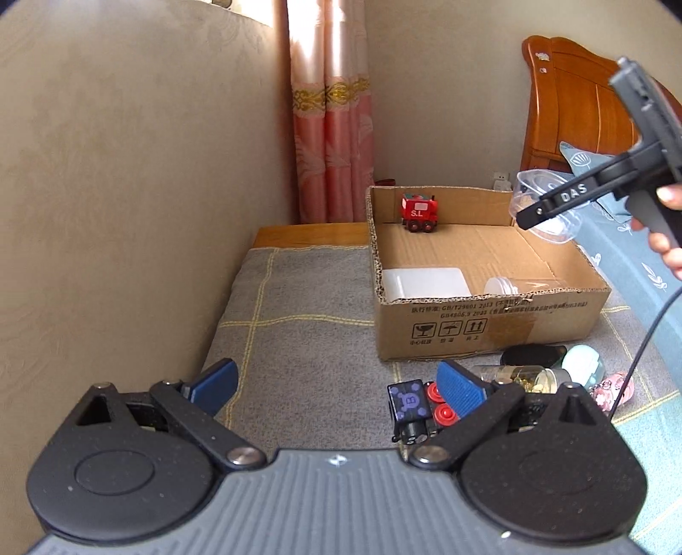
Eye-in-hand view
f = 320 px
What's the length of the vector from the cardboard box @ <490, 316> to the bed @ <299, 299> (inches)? The 3D distance between the cardboard box @ <490, 316> and the bed @ <299, 299> comes to 8.0 inches.
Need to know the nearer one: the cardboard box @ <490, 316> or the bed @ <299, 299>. Of the cardboard box @ <490, 316> and the bed @ <299, 299>, the camera is closer to the cardboard box.
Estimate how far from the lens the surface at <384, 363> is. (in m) From the lens, the surface at <384, 363> is about 0.289 metres away.
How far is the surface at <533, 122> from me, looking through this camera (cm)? The surface at <533, 122> sits 99.0 centimetres from the camera.
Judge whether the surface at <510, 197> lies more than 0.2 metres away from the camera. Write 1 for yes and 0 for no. 1
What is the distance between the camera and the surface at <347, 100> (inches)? The distance between the lens and the surface at <347, 100> is 23.2 inches.
